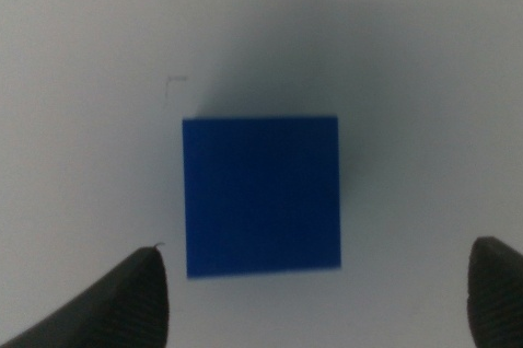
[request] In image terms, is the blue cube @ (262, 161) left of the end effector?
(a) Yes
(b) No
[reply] a
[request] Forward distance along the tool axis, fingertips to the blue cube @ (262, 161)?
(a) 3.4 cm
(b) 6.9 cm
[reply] b
